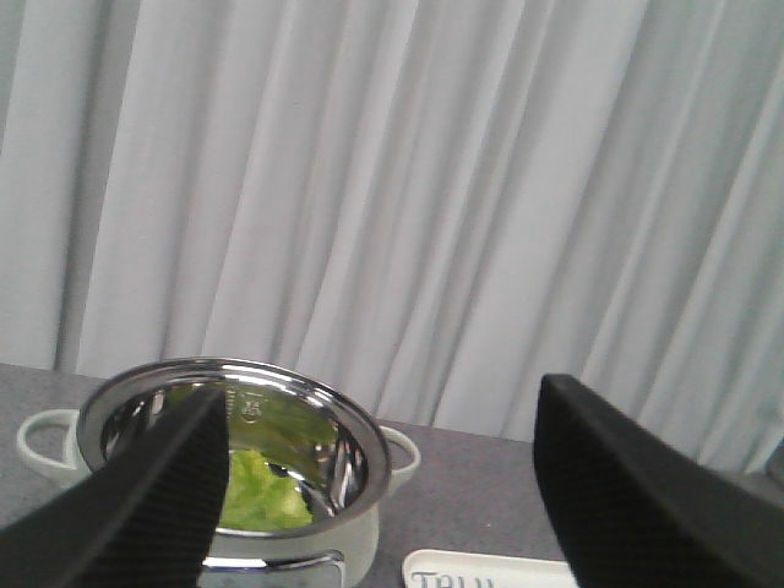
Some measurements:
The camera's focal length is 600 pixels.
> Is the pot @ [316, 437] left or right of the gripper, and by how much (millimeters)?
left 50
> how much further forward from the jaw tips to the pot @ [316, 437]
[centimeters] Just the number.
34.9
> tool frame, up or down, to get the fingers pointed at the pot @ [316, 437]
down
